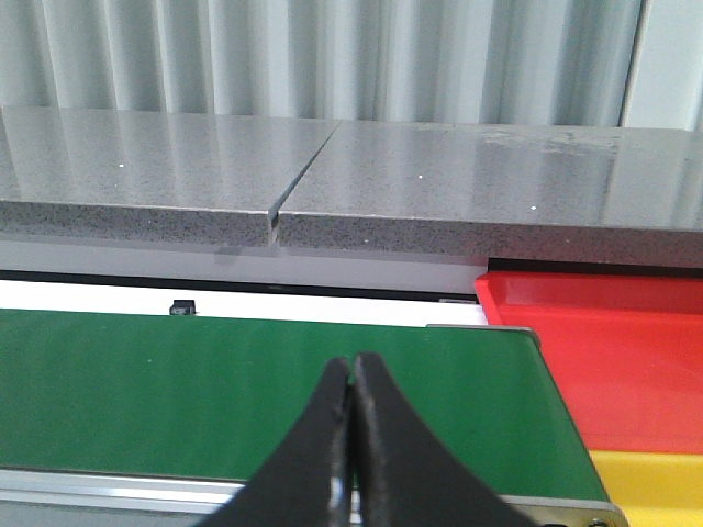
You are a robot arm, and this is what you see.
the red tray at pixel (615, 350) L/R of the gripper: right
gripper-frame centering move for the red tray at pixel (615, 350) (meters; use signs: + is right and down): 0.23, 0.18
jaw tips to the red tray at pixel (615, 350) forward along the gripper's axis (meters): 0.33
